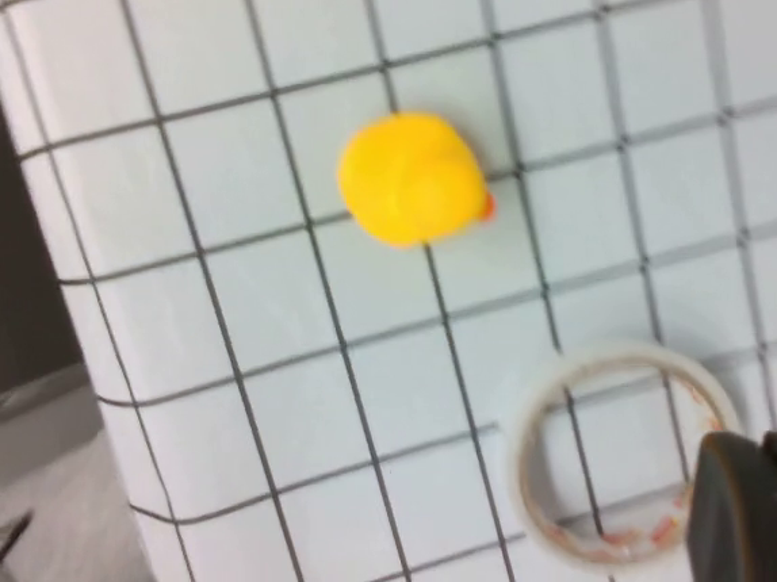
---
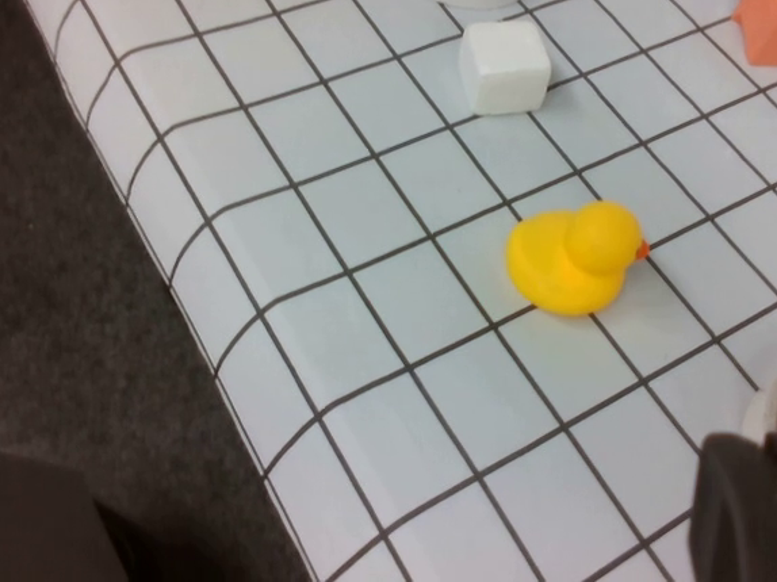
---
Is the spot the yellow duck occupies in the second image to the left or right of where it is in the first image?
right
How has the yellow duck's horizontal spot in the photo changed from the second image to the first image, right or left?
left
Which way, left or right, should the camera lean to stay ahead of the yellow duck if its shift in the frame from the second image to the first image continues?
left
